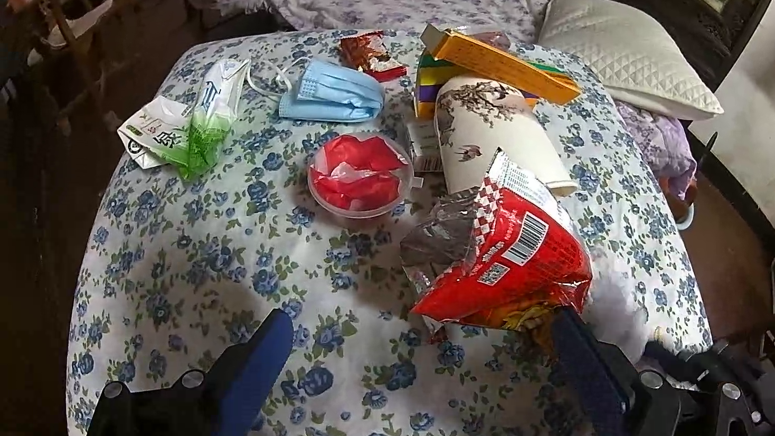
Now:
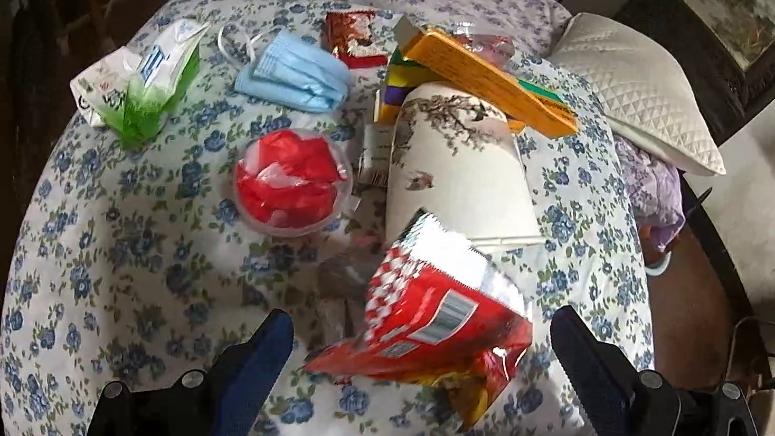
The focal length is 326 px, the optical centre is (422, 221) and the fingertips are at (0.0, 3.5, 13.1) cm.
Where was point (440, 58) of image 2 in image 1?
[463, 53]
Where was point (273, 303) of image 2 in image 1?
[361, 283]
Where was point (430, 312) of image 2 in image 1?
[516, 231]
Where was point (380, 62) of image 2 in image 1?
[400, 73]
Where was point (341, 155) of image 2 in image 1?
[397, 148]
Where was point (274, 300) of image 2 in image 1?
[362, 281]
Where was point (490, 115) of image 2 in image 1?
[510, 93]
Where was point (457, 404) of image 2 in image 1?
[541, 339]
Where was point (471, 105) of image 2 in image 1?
[493, 87]
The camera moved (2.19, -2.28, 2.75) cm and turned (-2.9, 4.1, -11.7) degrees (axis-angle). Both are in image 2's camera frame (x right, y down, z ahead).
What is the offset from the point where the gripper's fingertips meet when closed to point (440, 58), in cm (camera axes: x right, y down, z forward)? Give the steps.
In image 1: (463, 53)
Lens distortion: too large to triangulate
Depth by eye ~ 12.9 cm
Right of the camera ~ 0.8 cm
Down from the camera ~ -7.1 cm
Offset = (right, down, depth) - fingertips = (0.8, -7.1, 12.9) - (0.0, 3.5, 13.1) = (0.8, -10.6, -0.2) cm
If I closed now, would that point be between the fingertips? no
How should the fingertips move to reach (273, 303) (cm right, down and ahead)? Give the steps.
In image 1: (361, 283)
Lens distortion: too large to triangulate
Depth by eye ~ 14.1 cm
Right of the camera ~ -7.2 cm
Down from the camera ~ 3.9 cm
Offset = (right, down, depth) - fingertips = (-7.2, 3.9, 14.1) - (0.0, 3.5, 13.1) = (-7.2, 0.4, 1.0) cm
If I closed now, would that point be between the fingertips? no
